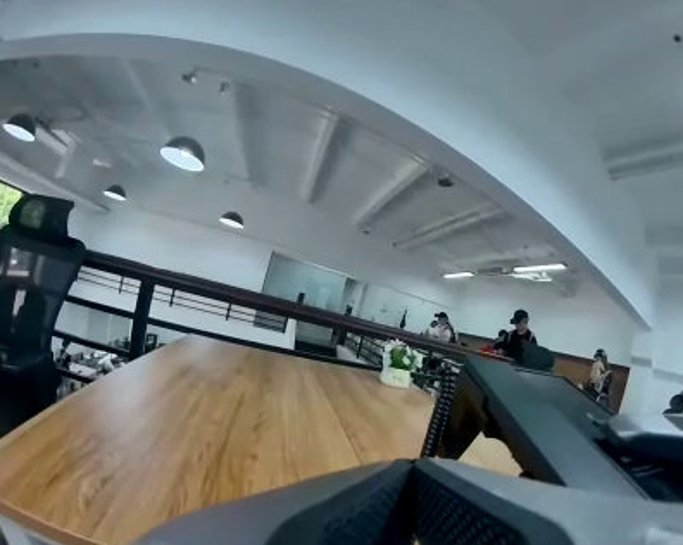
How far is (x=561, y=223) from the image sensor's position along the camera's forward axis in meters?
1.924

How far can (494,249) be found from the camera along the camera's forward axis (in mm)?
5421

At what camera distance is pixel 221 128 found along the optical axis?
15.614 feet

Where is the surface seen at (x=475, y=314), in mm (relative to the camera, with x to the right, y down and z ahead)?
(3466, 1031, 6132)

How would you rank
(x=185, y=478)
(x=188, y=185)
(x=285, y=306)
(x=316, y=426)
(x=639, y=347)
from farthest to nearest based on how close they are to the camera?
1. (x=188, y=185)
2. (x=639, y=347)
3. (x=285, y=306)
4. (x=316, y=426)
5. (x=185, y=478)

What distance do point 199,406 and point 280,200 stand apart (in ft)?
22.018

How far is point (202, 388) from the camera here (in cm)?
60.2

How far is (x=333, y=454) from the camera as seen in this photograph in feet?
1.412

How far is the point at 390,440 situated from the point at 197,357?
68.3 cm

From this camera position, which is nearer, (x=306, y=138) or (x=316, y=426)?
(x=316, y=426)

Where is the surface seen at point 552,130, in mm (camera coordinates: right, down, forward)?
(2080, -1634, 2099)

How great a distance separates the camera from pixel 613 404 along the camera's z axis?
9.379ft

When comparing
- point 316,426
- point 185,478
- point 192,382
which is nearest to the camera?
point 185,478

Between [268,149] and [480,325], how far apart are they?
20.558 feet

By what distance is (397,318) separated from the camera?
609.8 centimetres

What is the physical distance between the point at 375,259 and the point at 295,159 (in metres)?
3.076

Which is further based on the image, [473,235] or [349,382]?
[473,235]

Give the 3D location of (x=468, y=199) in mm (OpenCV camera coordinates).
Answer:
(2190, -1390, 4317)

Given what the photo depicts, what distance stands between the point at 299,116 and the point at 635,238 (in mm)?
5585

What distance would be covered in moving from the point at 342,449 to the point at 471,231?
558.5 centimetres

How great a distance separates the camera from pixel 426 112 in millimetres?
1634

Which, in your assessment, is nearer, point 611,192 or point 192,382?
point 192,382

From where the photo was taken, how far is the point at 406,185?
4.547 m
